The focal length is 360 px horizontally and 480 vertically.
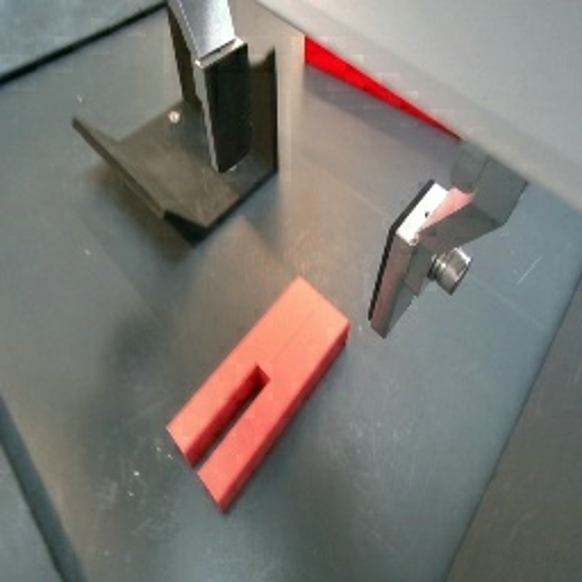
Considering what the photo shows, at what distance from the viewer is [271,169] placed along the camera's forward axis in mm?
285

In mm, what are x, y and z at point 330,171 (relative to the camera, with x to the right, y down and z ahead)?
(38, -74, 291)

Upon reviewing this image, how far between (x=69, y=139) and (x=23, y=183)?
0.050m

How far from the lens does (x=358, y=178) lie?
0.287 meters

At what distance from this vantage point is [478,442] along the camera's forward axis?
0.605 ft

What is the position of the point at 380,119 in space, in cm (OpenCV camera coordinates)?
(8.9, -11.9, 32.7)

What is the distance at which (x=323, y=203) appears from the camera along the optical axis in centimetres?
27.4

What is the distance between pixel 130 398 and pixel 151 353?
2.3 centimetres

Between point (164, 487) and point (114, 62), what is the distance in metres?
0.359

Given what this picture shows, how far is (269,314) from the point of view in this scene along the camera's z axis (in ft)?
0.679

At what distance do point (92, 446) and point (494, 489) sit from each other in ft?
0.661

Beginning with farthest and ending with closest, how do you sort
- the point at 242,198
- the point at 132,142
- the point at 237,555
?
the point at 132,142
the point at 242,198
the point at 237,555

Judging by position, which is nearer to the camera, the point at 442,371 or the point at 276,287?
the point at 442,371

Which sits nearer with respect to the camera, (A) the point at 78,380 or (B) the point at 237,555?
(B) the point at 237,555

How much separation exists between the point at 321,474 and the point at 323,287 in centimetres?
9.1

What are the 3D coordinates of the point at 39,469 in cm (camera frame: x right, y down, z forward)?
(-12.7, 7.0, 18.2)

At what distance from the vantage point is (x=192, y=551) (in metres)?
0.163

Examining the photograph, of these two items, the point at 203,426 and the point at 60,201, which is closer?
the point at 203,426

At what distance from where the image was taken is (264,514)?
17.0cm

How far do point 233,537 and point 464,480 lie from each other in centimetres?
11.6

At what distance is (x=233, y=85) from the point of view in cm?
16.0

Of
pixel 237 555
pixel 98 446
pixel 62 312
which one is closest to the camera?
pixel 237 555

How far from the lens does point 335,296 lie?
23.1 centimetres
